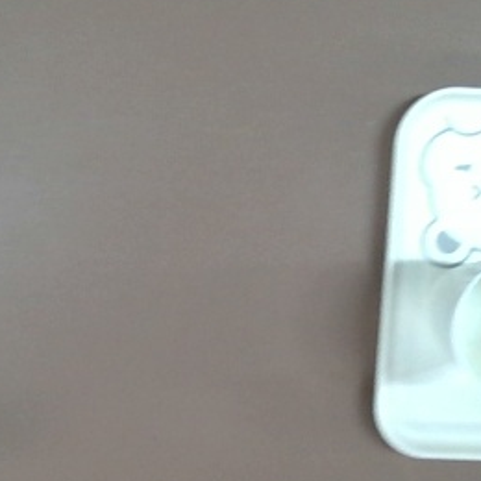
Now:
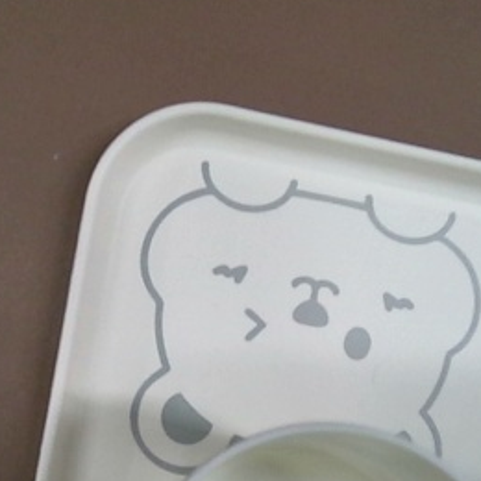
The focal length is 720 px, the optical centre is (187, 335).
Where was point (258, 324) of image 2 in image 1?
[479, 191]
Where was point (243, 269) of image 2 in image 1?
[469, 165]
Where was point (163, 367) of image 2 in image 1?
[435, 218]
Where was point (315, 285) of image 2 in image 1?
out of view
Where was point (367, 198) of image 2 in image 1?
out of view
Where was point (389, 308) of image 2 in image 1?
out of view
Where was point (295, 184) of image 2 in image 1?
out of view
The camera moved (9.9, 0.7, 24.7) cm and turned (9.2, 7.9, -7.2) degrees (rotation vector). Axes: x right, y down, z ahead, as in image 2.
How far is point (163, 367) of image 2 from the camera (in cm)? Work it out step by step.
Same point in image 1: (435, 218)
Lens distortion: small
With the camera's turn undone = (435, 218) rotated by (-9.2, -7.9, 7.2) degrees = (331, 361)
Shift in x = 331 - 163 = 168 px
Pixels from centre = 331 - 187 = 144 px
Depth = (focal length * move right - pixels from centre * move ahead) / shift = (720 * 9.9 - 144 * 24.7) / 168 = (7128 - 3556.8) / 168 = 3571.2 / 168 = 21.3 cm
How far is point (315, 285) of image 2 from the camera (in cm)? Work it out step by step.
Same point in image 1: out of view, so can't triangulate
Estimated depth ≈ 21.2 cm
